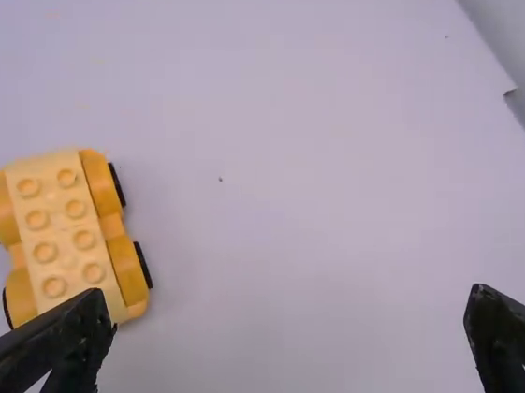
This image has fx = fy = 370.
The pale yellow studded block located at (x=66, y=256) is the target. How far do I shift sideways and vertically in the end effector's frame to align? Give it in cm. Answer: 9.9 to the left, 3.2 down
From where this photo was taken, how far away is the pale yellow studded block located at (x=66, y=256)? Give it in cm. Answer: 16.3
